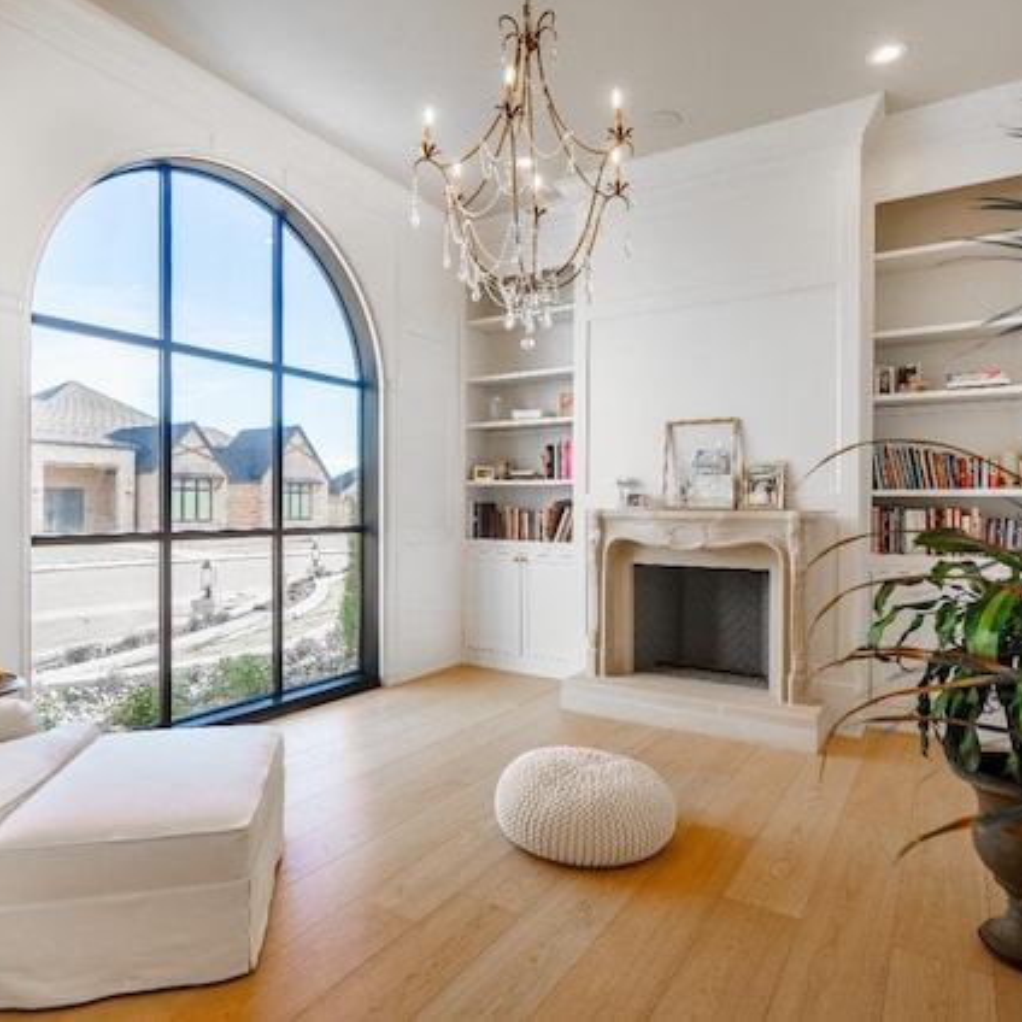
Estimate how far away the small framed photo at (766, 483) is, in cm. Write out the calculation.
Edges: (763, 462), (763, 509)
Actual size ≈ 25.5 cm
Size in pixels = 509 − 462 = 47 px
Focal length ≈ 750 px
Depth = focal length × actual size / size in pixels = 750 × 25.5 / 47 = 406.9 cm
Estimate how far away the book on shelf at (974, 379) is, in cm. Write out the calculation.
Edges: (946, 383), (1008, 377)
Actual size ≈ 31.7 cm
Size in pixels = √((1008 − 946)² + (383 − 377)²) = 62 px
Depth = focal length × actual size / size in pixels = 750 × 31.7 / 62 = 383.5 cm
